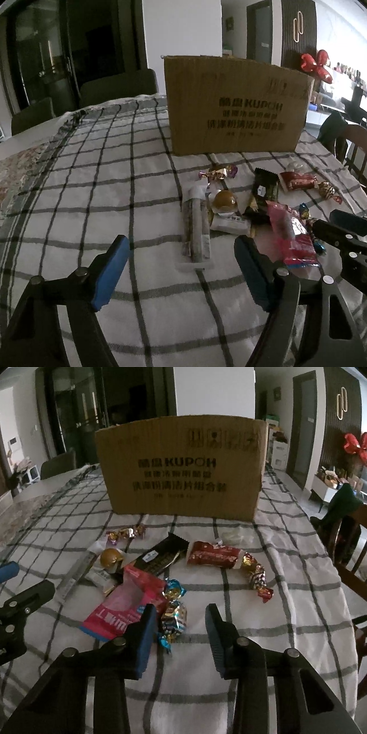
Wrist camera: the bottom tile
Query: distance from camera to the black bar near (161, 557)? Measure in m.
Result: 0.192 meters.
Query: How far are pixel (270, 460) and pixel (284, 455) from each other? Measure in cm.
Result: 33.7 centimeters.
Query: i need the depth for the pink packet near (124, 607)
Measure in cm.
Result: 12.7 centimeters.
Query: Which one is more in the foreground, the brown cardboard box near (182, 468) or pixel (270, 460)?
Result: The brown cardboard box near (182, 468).
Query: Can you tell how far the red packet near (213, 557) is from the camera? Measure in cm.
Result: 18.1 centimeters.
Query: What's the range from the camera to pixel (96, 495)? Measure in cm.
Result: 36.6 centimeters.
